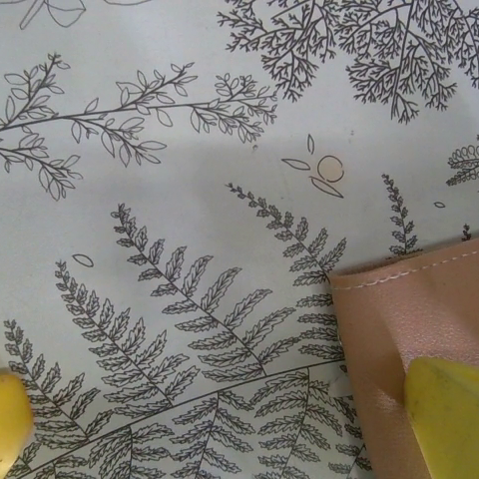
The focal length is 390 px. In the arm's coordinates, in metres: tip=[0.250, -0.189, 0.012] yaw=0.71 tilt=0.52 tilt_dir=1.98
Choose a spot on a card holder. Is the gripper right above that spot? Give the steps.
Card holder: pixel (438, 309)
Spot straight below the gripper: (206, 377)
Error right in the image ≈ 0.057 m
Error up in the image ≈ 0.016 m
Image right, in the arm's axes = (cos(yaw), sin(yaw)) = (cos(0.71), sin(0.71)) = (0.758, 0.652)
Image up, in the arm's axes = (-sin(yaw), cos(yaw)) = (-0.652, 0.758)
Move = error right × image right + error up × image up = 0.057 × (0.758, 0.652) + 0.016 × (-0.652, 0.758) = (0.033, 0.049) m
Goal = tip + move = (0.250, -0.189) + (0.033, 0.049) = (0.283, -0.140) m
Length of the move = √(0.033² + 0.049²) = 0.059 m
Lined up (within 0.02 m)? 0.059 ≥ 0.02, so no
